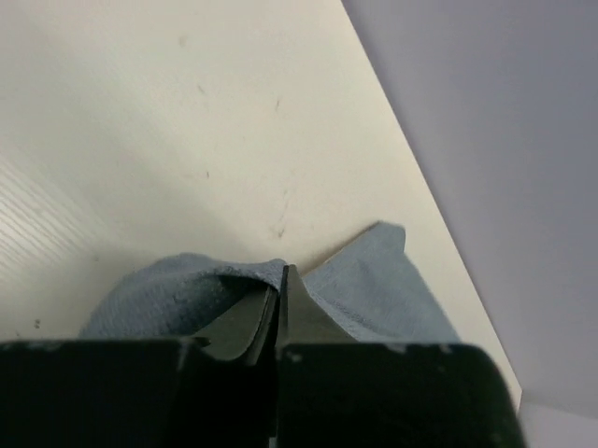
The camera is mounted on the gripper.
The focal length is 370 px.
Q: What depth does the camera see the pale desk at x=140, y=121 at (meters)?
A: ~0.288 m
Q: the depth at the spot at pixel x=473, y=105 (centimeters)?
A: ~47.0 cm
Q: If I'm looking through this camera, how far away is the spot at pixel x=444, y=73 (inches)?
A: ~18.1 in
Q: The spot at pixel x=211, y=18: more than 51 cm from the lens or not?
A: nope
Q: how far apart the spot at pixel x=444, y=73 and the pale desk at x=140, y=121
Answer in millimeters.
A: ~372 mm
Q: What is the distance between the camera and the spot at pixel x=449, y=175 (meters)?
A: ~0.560 m
